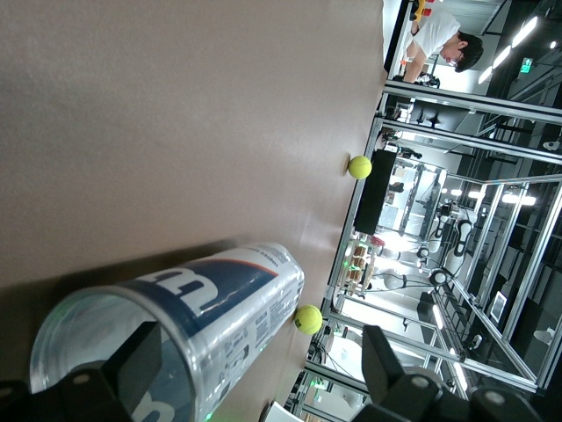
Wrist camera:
> please estimate depth for pixel (184, 92)
(Unit: centimeters) Reply in plain English.
Depth: 18.5 centimetres.
> How far is pixel (316, 201) from me, looking through this camera? (Unit: centimeters) Reply in plain English.
Maybe 67.3 centimetres.
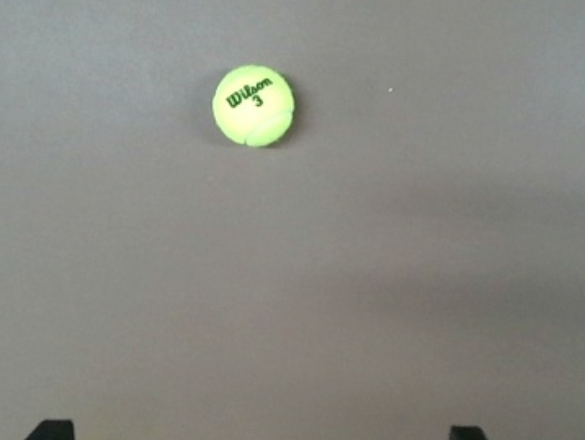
> please estimate depth for pixel (80, 385)
(Unit: centimeters) Reply in plain English.
Depth: 62.9 centimetres.
> How far is pixel (433, 417) from me, looking through this camera? (Unit: centimeters) Reply in plain English.
Maybe 62.1 centimetres.
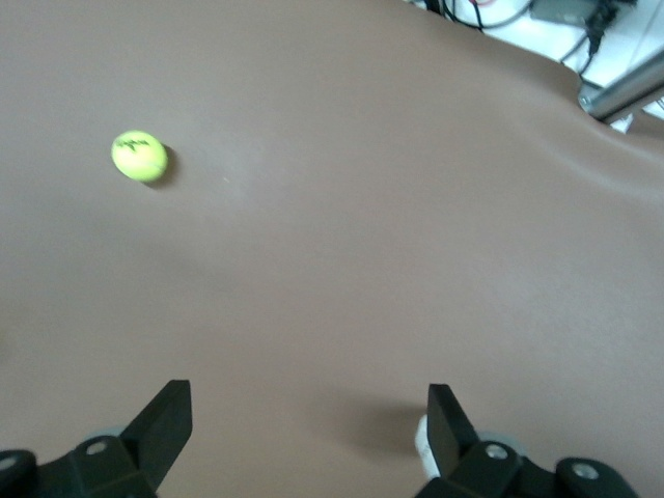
> please estimate depth for pixel (587, 313)
(Unit: centimeters) Reply in plain English.
Depth: 56.7 centimetres.
> How far is pixel (454, 195) from me, looking through this camera? (Unit: centimeters) Reply in plain English.
Maybe 58.1 centimetres.
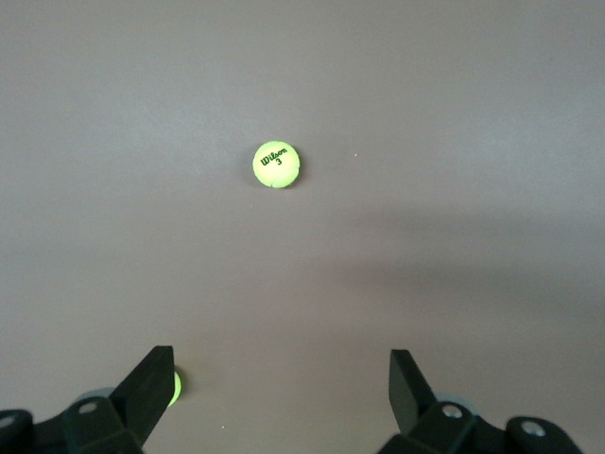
> please estimate depth for pixel (72, 167)
(Unit: centimeters) Reply in plain English.
Depth: 58.5 centimetres.
> How far is pixel (285, 425) from me, looking through this camera? (Unit: centimeters) Reply in plain English.
Maybe 65.3 centimetres.
